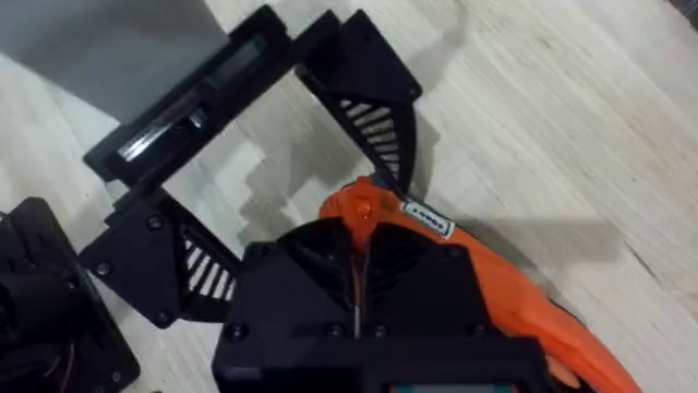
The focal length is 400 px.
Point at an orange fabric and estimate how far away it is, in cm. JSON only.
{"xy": [521, 310], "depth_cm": 20.4}
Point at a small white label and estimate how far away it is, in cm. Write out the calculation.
Pixel: (412, 207)
Endpoints: (402, 203), (452, 232)
Size in pixels = sqrt((452 - 402)^2 + (232 - 203)^2) = 58 px
Physical size ≈ 3.2 cm
Distance = focal length * physical size / size in pixels = 400 * 3.2 / 58 = 22.1 cm
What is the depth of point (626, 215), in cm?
28.8
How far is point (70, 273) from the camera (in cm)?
35.8
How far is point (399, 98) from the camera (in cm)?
21.2
